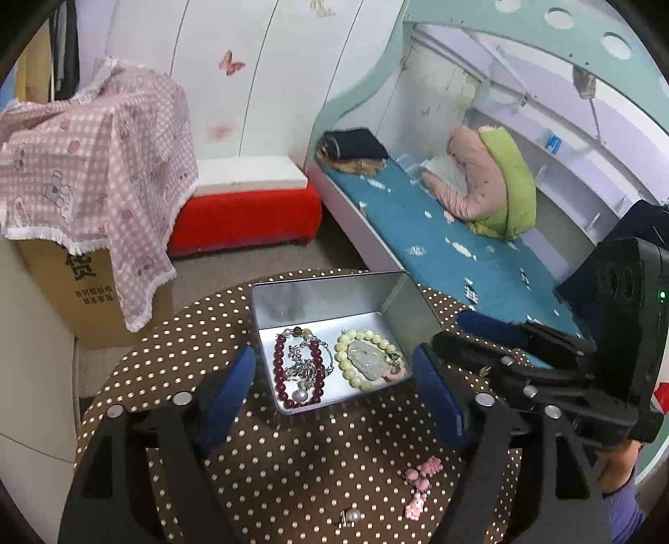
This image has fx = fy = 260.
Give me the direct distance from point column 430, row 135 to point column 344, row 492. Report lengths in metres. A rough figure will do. 1.99 metres
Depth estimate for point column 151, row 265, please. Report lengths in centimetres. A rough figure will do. 55 centimetres
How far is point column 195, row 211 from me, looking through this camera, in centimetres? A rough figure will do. 94 centimetres
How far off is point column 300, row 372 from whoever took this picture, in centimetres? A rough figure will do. 21 centimetres
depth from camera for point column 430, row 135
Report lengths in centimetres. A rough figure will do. 158 centimetres
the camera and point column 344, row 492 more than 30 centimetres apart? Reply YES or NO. NO
